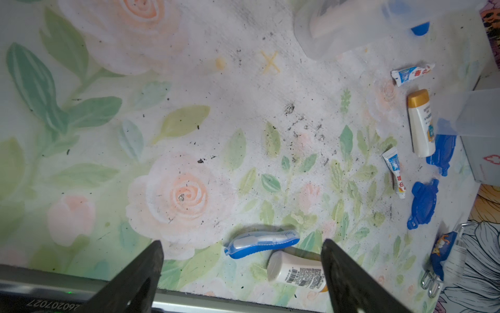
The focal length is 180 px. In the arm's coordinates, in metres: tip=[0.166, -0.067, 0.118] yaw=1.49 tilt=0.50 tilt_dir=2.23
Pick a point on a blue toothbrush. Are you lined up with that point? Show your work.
Blue toothbrush: at (262, 242)
Going straight down, the gripper lands at: (207, 185)
Error right in the image ≈ 0.063 m
Error up in the image ≈ -0.074 m
Image right, in the arm's axes = (cos(yaw), sin(yaw)) = (cos(1.49), sin(1.49)) = (0.081, 0.997)
Image up, in the arm's axes = (-sin(yaw), cos(yaw)) = (-0.997, 0.081)
Move = error right × image right + error up × image up = 0.063 × (0.081, 0.997) + (-0.074) × (-0.997, 0.081) = (0.079, 0.057) m
Goal = tip + move = (0.166, -0.067) + (0.079, 0.057) = (0.245, -0.010) m
Distance to move = √(0.079² + 0.057²) = 0.097 m
Lined up (within 0.02 m)? 0.097 ≥ 0.02, so no
